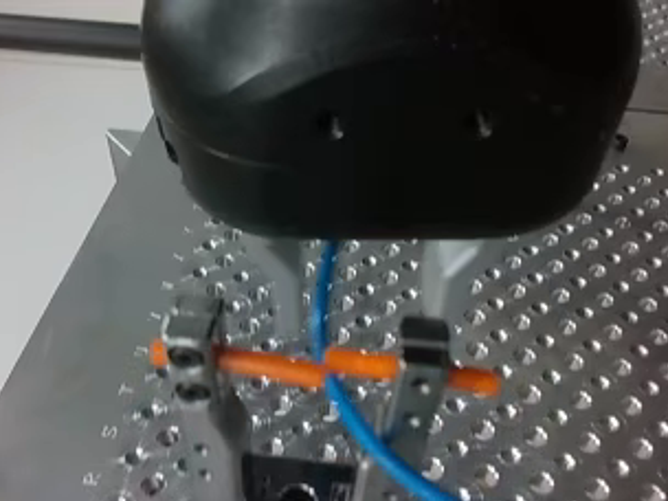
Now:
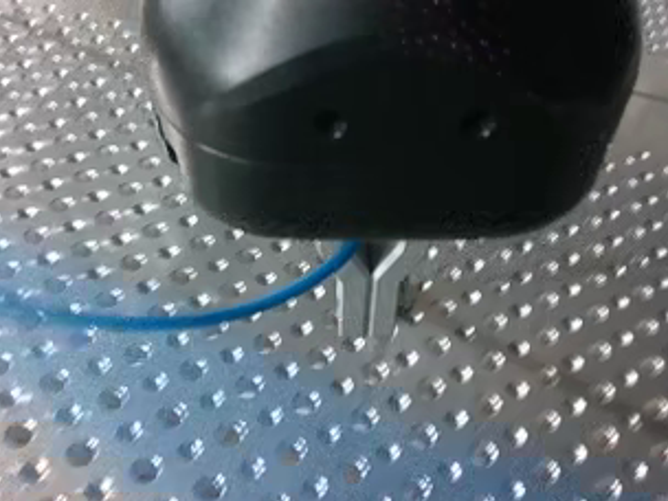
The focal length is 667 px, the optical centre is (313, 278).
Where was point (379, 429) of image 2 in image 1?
out of view
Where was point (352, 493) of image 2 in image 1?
out of view
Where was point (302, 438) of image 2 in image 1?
out of view
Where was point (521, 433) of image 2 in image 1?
out of view
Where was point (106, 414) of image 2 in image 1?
out of view
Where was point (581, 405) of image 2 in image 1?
out of view
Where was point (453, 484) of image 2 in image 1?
out of view
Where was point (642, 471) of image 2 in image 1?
out of view
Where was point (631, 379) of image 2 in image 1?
out of view
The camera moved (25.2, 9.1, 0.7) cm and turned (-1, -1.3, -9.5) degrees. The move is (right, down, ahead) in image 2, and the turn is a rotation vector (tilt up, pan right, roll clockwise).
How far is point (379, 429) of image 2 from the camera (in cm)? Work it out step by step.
Match in image 1: out of view, so can't triangulate
Estimated depth ≈ 22.0 cm
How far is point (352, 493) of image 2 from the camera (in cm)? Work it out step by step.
Match in image 1: out of view, so can't triangulate
Estimated depth ≈ 20.3 cm
